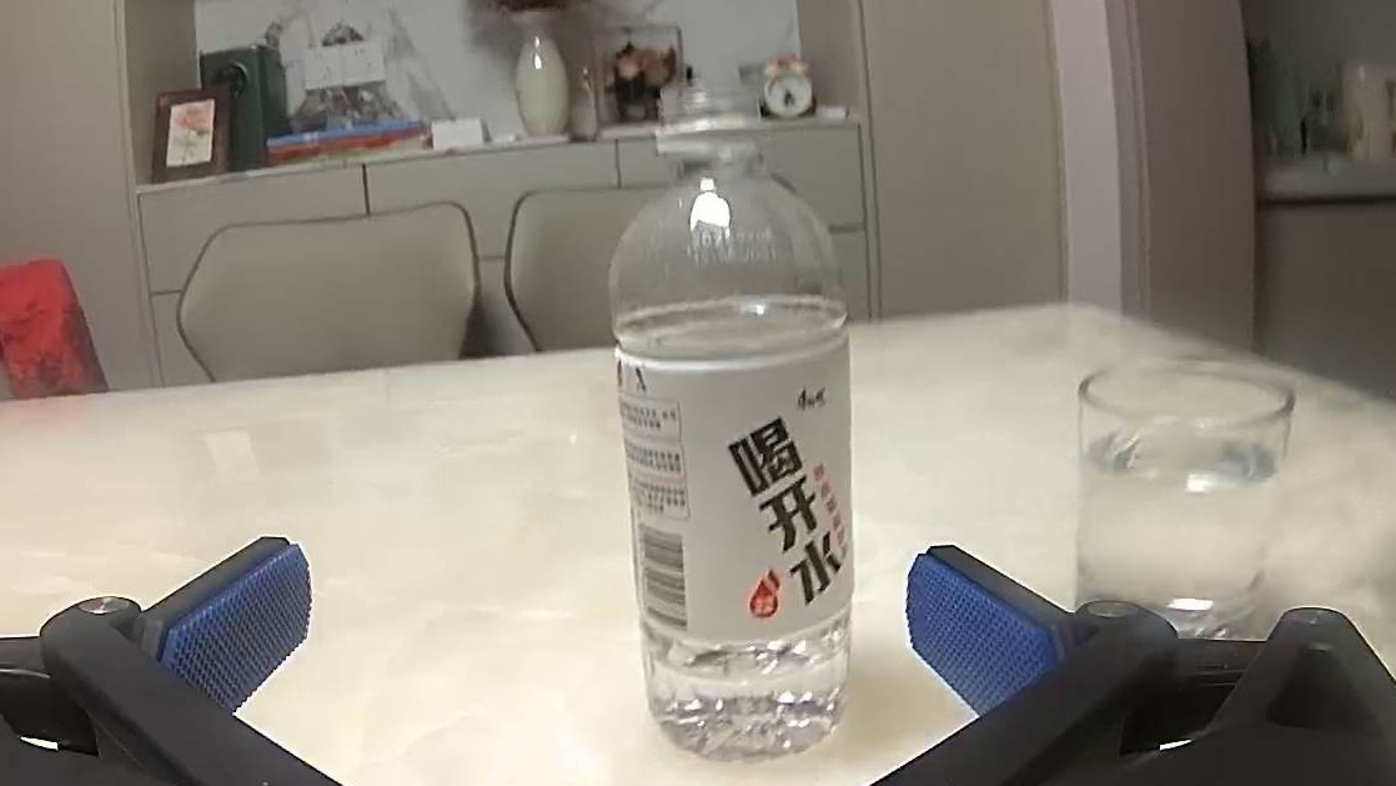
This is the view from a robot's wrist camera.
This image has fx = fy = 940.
**Question:** Does the bottle measure less than 0.95 inches from side to side? Answer in JSON.
**Answer:** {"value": false}

**Question:** Need depth of the bottle from the camera. [inches] Answer in JSON.
**Answer:** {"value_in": 8.4}

